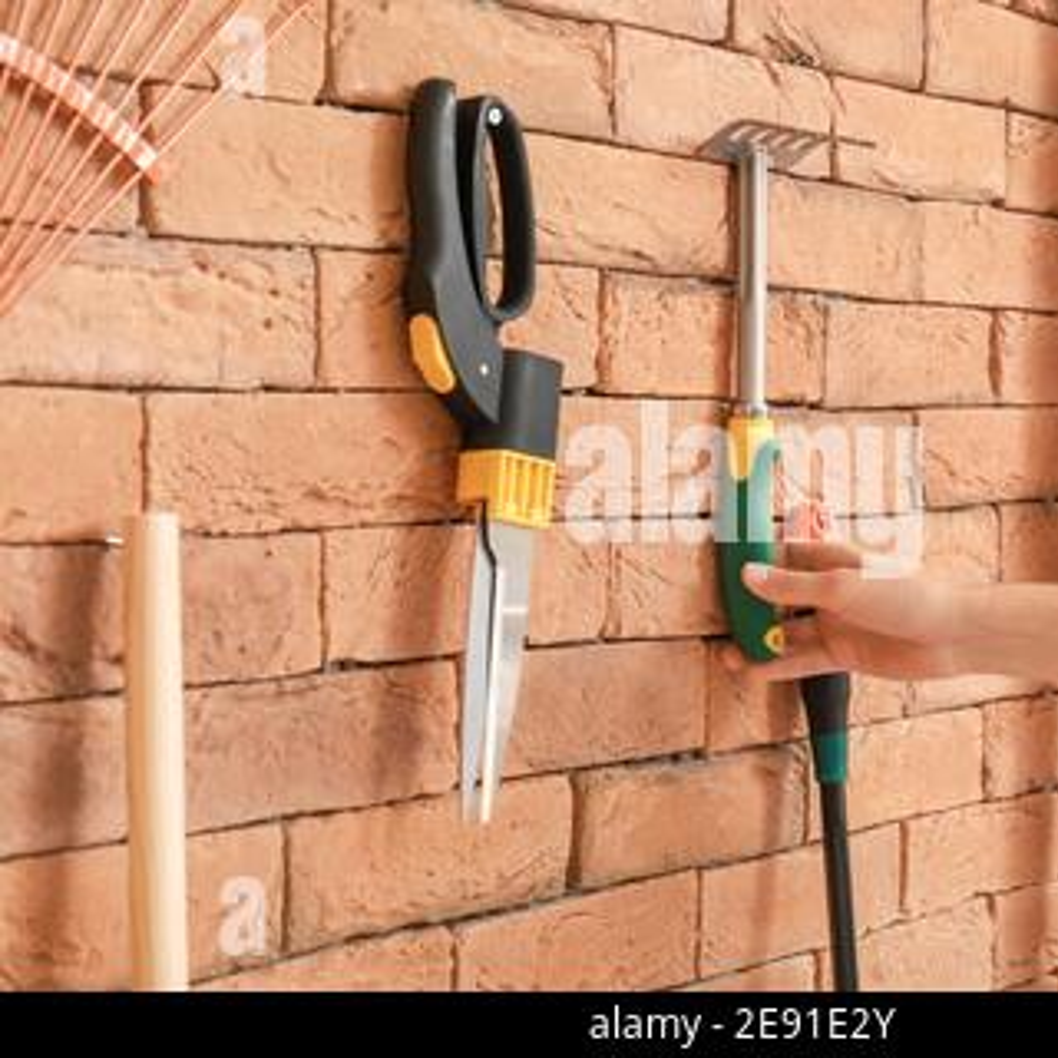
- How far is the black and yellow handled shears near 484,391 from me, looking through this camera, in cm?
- 115.9 cm
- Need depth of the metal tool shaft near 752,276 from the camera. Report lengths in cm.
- 127.5 cm
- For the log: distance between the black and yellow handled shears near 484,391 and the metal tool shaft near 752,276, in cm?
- 17.8 cm
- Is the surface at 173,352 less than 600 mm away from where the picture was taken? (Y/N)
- N
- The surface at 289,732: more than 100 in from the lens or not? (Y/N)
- N
